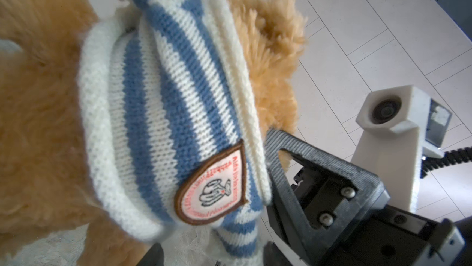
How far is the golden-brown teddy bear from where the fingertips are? 4.2 in
